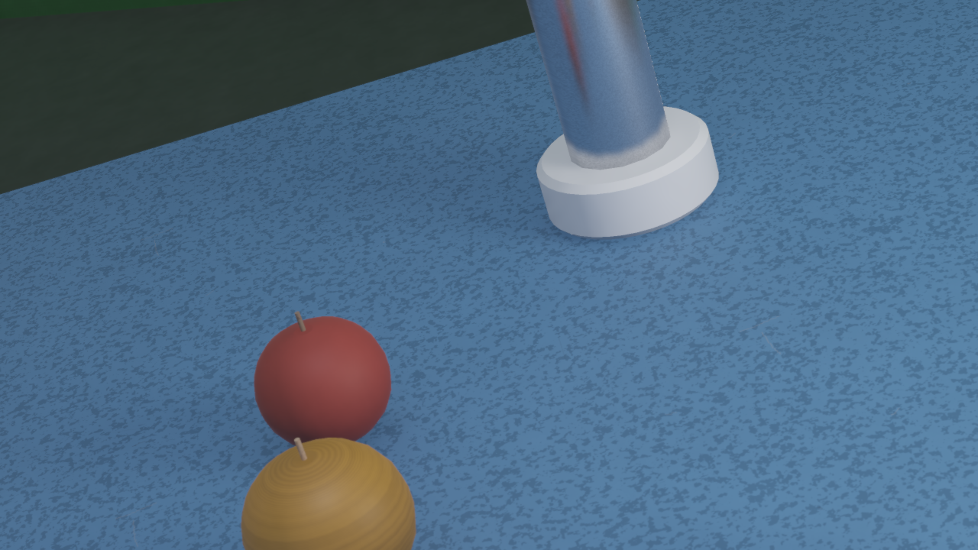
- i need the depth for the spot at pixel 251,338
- 111.1 centimeters
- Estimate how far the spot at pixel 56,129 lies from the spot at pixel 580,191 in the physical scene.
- 239.2 centimeters
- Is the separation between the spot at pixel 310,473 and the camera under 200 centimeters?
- Yes
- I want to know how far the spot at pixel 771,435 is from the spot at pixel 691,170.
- 23.4 centimeters
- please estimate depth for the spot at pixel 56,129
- 333.9 centimeters
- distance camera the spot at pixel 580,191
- 108.5 centimeters
